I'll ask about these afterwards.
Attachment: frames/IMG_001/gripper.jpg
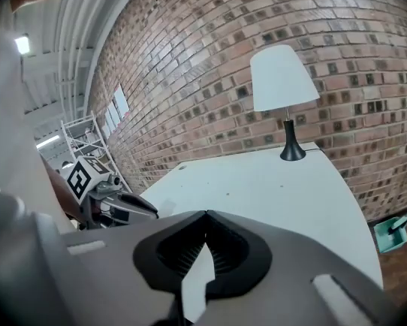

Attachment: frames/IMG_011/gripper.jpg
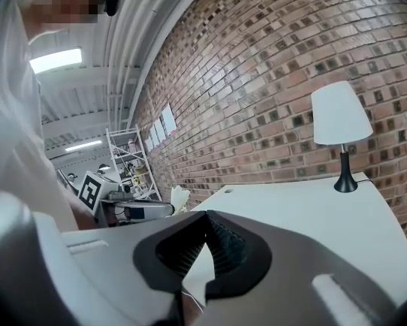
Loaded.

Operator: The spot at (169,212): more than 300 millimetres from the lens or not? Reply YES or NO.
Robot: NO.
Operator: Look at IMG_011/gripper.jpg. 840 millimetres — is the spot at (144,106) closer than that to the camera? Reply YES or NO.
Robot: NO.
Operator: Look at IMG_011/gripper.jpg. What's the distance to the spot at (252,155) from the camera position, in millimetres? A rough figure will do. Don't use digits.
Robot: Six hundred thirty-two millimetres.
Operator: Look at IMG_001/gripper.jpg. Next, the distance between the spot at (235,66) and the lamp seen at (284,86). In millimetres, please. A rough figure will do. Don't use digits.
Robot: Two hundred ninety-two millimetres.
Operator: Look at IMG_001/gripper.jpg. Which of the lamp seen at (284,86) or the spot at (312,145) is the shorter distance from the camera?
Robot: The lamp seen at (284,86).
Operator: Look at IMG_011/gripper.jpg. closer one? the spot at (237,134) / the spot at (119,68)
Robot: The spot at (237,134).
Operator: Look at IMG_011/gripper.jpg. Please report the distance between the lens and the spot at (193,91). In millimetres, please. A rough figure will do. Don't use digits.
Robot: Eight hundred two millimetres.
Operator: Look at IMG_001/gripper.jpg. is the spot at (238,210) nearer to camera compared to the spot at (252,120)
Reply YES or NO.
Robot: YES.
